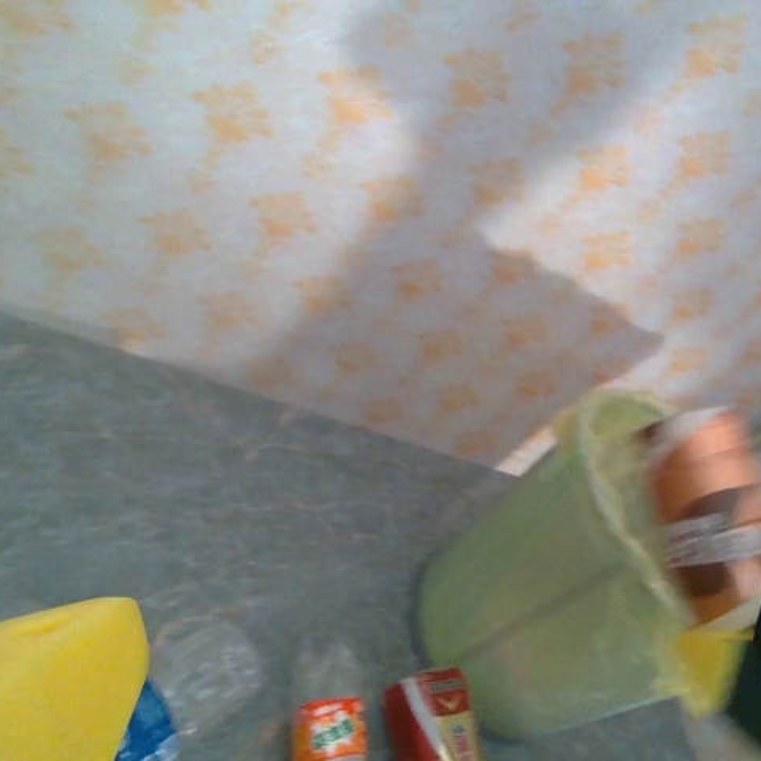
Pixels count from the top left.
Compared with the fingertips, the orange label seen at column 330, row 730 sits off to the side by 8.8 centimeters to the left.
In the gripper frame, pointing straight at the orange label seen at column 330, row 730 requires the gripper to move down.
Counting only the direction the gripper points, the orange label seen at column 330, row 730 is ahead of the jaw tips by 23.4 centimeters.
